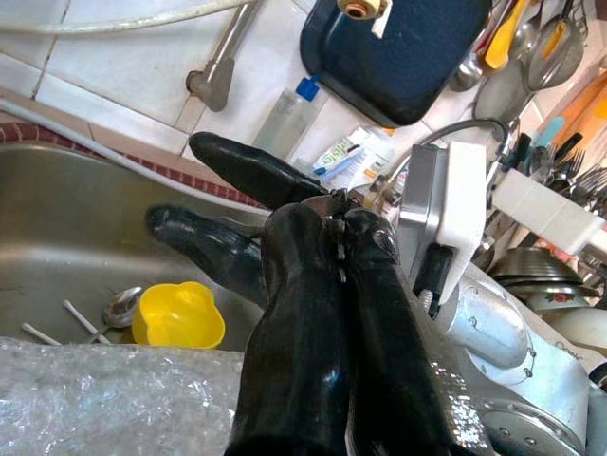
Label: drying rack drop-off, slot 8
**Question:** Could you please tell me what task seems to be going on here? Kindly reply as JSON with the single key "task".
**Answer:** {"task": "handling or clearing items in a kitchen sink"}

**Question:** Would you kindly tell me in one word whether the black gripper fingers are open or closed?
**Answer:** Open

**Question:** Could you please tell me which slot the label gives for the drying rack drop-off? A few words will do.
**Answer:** Slot 8

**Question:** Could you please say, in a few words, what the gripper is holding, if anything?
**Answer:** Nothing that can be seen

**Question:** Could you estimate how far the yellow cup located at (177, 314) is from the camera? Answer in a sentence.
**Answer:** It's roughly 0.463 m from the lens.

**Question:** which one is more distant the surface at (7, 67) or the surface at (177, 237)
Tell me briefly.
**Answer:** Probably the surface at (7, 67).

**Question:** Now determine: the surface at (119, 108) or the surface at (110, 332), which is farther from the camera? Tell me briefly.
**Answer:** Probably the surface at (119, 108).

